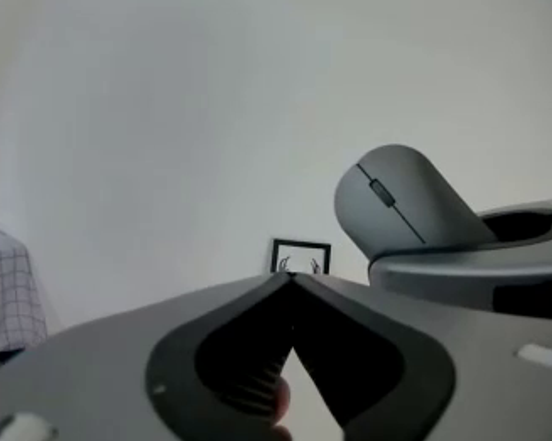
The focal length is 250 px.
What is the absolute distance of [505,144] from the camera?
61.0 centimetres

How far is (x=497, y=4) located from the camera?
0.512 meters

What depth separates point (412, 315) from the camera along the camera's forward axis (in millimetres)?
72

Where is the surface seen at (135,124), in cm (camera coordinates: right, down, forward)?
(-47.8, -30.1, 75.6)

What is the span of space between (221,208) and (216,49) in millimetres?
511

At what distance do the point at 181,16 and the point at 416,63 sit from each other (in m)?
0.827

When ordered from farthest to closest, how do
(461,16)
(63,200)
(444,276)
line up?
(63,200)
(461,16)
(444,276)

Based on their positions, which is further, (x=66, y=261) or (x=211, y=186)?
(x=66, y=261)

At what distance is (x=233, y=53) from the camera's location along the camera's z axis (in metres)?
0.679

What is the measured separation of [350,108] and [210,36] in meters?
0.526

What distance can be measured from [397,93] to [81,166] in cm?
111.3

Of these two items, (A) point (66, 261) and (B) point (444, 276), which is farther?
(A) point (66, 261)

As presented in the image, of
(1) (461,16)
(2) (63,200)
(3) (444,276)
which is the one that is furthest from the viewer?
(2) (63,200)

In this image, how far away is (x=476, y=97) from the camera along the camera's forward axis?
0.597m

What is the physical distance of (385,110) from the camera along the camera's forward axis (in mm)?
647

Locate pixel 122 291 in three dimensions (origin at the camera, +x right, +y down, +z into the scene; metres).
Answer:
(-0.527, 0.268, 0.845)

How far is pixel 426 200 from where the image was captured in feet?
0.387

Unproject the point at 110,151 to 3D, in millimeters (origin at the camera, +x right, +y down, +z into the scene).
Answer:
(-580, -212, 783)

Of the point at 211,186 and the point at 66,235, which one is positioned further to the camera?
the point at 66,235

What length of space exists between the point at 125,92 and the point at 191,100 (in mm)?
277

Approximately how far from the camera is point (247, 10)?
65.0 cm

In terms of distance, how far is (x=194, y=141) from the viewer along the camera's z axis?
2.411ft

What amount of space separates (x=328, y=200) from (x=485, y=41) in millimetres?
770
